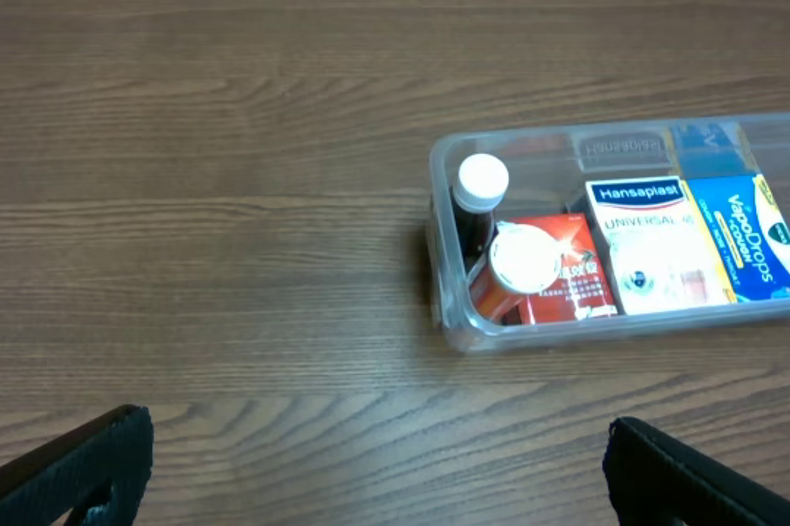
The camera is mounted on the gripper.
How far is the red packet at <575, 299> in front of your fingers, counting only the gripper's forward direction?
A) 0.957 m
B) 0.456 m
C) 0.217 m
C)
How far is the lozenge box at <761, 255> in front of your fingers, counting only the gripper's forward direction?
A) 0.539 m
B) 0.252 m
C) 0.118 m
B)
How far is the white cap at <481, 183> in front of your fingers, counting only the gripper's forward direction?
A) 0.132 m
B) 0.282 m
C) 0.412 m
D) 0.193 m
D)
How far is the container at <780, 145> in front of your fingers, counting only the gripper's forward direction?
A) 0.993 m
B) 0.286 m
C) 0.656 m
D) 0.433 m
B)
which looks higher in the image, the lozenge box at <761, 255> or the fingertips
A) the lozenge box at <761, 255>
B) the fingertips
A)
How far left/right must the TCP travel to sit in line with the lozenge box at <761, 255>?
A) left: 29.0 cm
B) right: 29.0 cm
B)
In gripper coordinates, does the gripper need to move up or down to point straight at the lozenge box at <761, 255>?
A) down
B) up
A)
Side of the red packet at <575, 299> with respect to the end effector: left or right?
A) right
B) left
A)
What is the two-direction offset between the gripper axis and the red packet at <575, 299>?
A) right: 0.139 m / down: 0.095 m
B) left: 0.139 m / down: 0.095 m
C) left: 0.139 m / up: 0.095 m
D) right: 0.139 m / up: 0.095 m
A)
